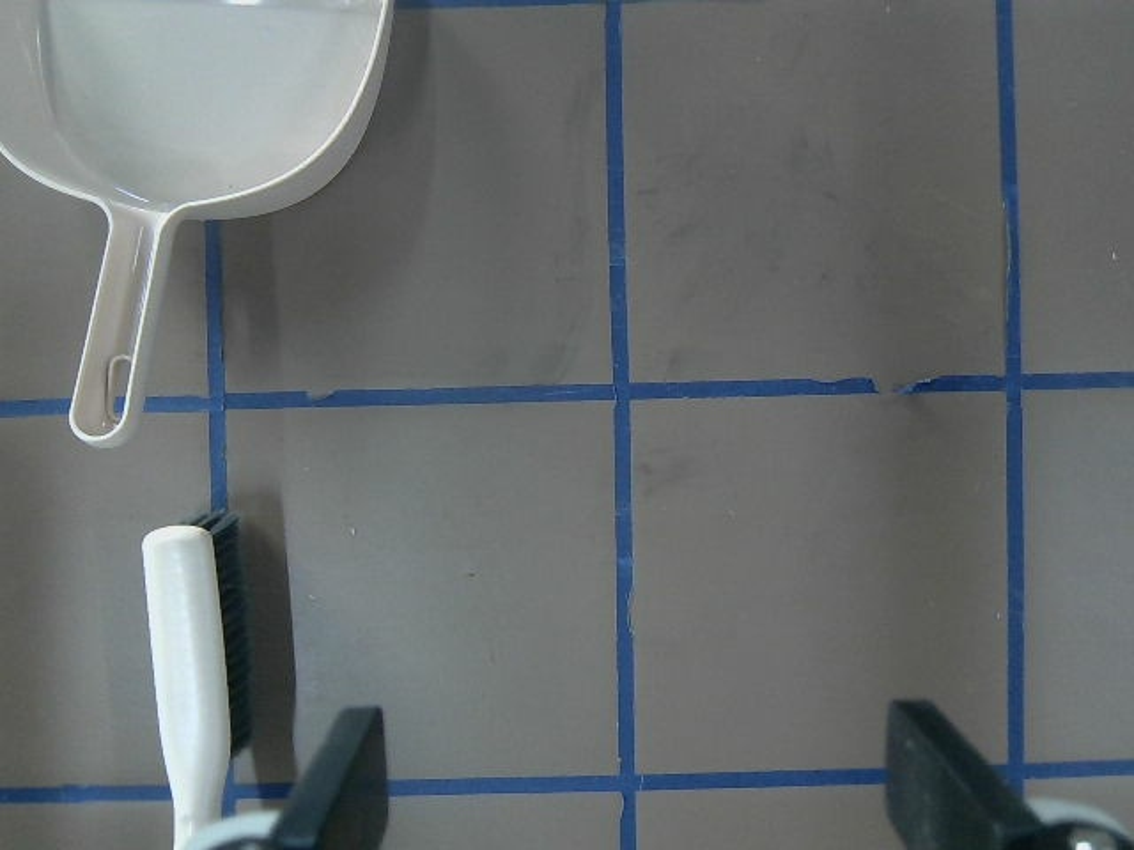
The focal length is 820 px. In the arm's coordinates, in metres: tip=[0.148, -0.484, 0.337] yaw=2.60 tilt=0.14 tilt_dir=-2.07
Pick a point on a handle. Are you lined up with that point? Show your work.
Handle: pixel (135, 257)
Where the gripper would land: (597, 544)
Gap right in the picture ≈ -0.241 m
Gap up in the picture ≈ 0.162 m
Picture right, in the arm's axes = (cos(yaw), sin(yaw)) = (cos(2.60), sin(2.60)) = (-0.857, 0.516)
Picture up, in the arm's axes = (-sin(yaw), cos(yaw)) = (-0.516, -0.857)
Move = gap right · picture right + gap up · picture up = -0.241 · (-0.857, 0.516) + 0.162 · (-0.516, -0.857) = (0.123, -0.263) m
Target = tip + move = (0.148, -0.484) + (0.123, -0.263) = (0.271, -0.747) m
Length of the move = √(0.123² + (-0.263)²) = 0.290 m
Lined up (within 0.02 m)? 0.290 ≥ 0.02, so no
